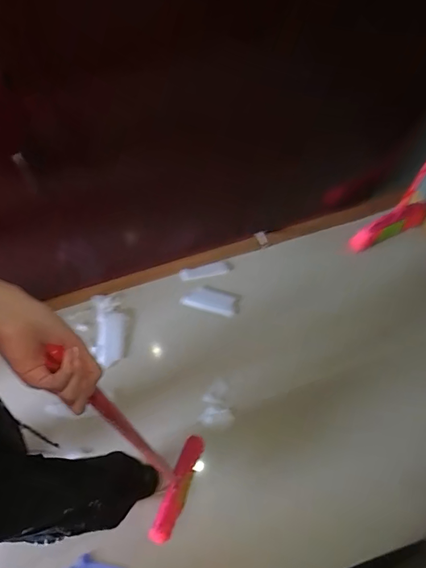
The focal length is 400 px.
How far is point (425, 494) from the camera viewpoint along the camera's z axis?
1.316 m

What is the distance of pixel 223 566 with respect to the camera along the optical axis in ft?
3.791

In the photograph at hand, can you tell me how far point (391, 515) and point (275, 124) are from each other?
4.068ft

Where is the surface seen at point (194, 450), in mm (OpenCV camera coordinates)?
(-57, 508, 1146)

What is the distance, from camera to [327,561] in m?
1.206

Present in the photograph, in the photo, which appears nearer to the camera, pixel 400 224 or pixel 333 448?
pixel 333 448

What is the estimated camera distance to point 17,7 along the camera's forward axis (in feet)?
2.786

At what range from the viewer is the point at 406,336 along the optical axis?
1.492 meters

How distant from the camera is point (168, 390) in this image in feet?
4.651

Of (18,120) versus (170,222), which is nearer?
(18,120)

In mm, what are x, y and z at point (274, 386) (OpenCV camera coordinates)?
(230, 406, 1526)

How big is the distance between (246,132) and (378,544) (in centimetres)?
128.5

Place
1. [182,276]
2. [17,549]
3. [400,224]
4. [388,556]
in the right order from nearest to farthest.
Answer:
[17,549] → [388,556] → [182,276] → [400,224]

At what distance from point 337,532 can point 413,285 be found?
89.6 cm

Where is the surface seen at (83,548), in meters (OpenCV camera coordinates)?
(-0.407, 0.839, 1.108)

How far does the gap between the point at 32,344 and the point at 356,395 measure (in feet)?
4.549

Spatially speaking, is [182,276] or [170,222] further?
[182,276]

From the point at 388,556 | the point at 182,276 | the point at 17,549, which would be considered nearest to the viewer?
the point at 17,549

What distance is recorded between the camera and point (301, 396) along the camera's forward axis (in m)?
1.522

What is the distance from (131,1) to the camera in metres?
0.725

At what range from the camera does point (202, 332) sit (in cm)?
156.1

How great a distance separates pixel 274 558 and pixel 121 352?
0.884 meters

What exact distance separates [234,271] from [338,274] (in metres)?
0.396
